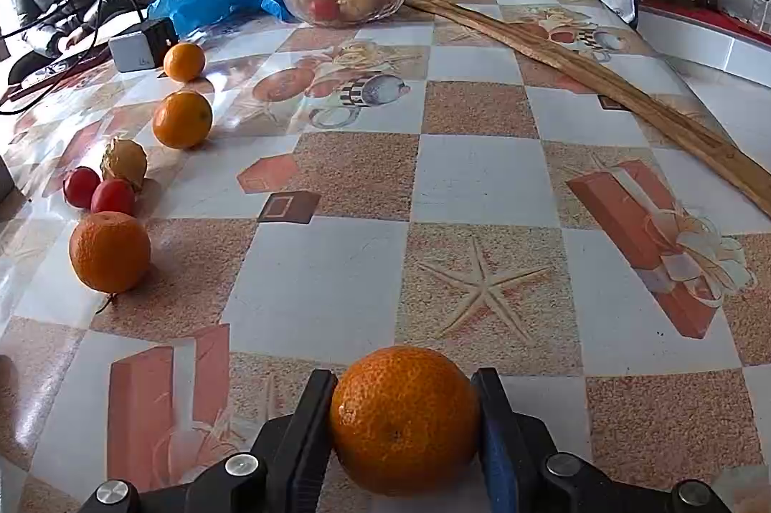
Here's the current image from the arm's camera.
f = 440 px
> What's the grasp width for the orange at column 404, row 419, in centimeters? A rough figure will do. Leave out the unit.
3
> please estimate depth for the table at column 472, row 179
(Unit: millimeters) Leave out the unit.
191
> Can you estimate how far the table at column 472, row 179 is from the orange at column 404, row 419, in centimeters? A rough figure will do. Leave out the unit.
13
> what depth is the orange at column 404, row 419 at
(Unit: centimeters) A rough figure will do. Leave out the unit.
9
